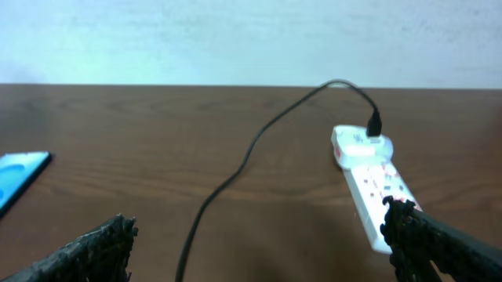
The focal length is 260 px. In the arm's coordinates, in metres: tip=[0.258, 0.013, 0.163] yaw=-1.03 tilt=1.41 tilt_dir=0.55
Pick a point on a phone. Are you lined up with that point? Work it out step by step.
Phone: at (21, 164)
Going straight down, the gripper lands: below the picture
Gap right in the picture ≈ -0.339 m
Gap up in the picture ≈ 0.227 m
Picture right, in the arm's axes = (cos(yaw), sin(yaw)) = (cos(-1.03), sin(-1.03)) = (0.515, -0.857)
Picture up, in the arm's axes = (-sin(yaw), cos(yaw)) = (0.857, 0.515)
Move = gap right × picture right + gap up × picture up = -0.339 × (0.515, -0.857) + 0.227 × (0.857, 0.515) = (0.020, 0.407) m
Target = tip + move = (0.258, 0.013) + (0.020, 0.407) = (0.278, 0.420) m
Distance to move = √(0.020² + 0.407²) = 0.407 m
Lined up (within 0.02 m)? 0.407 ≥ 0.02, so no
